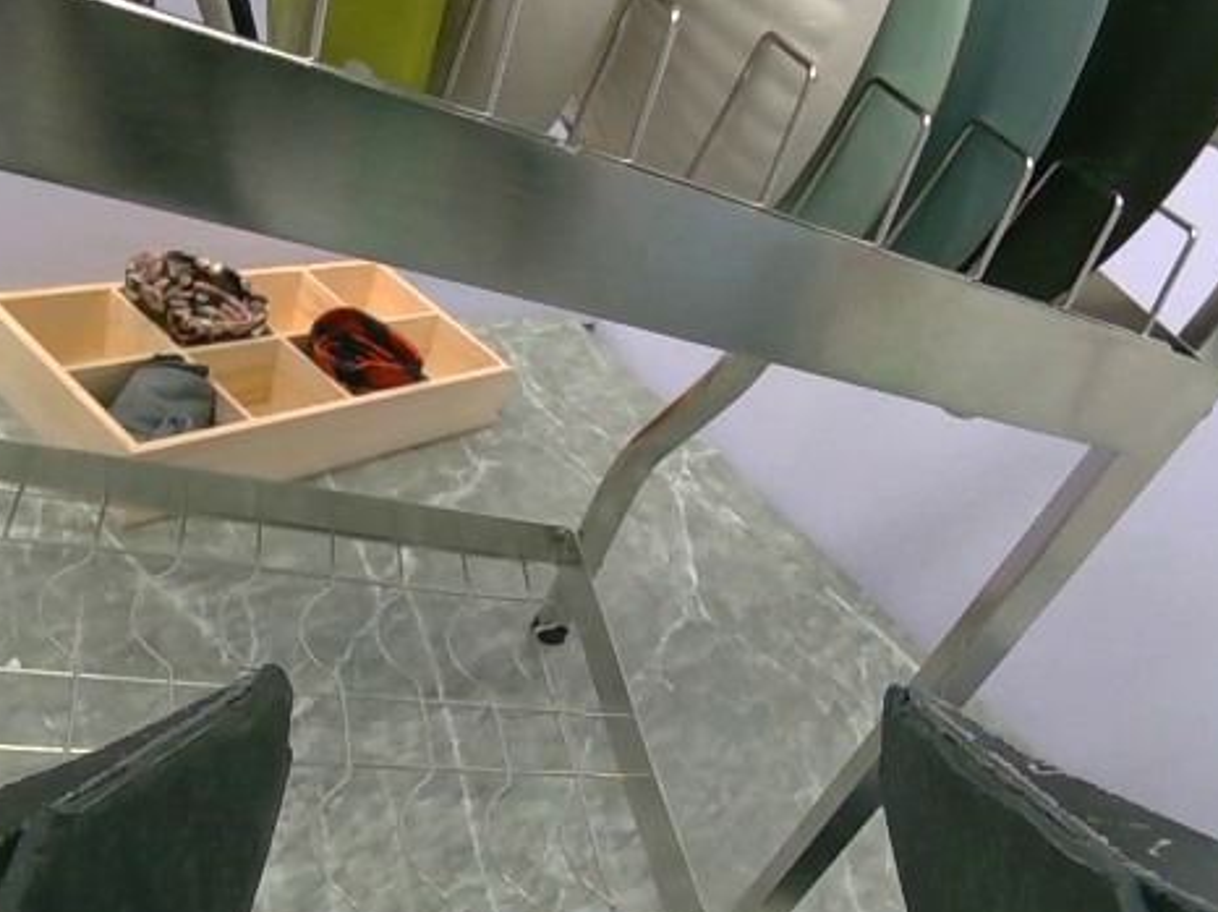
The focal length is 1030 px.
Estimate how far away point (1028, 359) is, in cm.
24.4
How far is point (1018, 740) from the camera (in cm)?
79.1
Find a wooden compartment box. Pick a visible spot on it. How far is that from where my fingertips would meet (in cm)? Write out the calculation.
Where the fingertips would meet: pixel (583, 703), depth ≈ 14.9 cm
Wooden compartment box: pixel (61, 346), depth ≈ 63.3 cm
Ahead = object depth - fingertip depth = 63.3 - 14.9 = 48.4 cm
Right of the fingertips ≈ -34.5 cm
Down from the fingertips ≈ -16.4 cm
Straight-line distance = √(ahead² + right² + down²) = √(48.4² + (-34.5)² + (-16.4)²) = 61.7 cm
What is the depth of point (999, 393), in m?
0.250
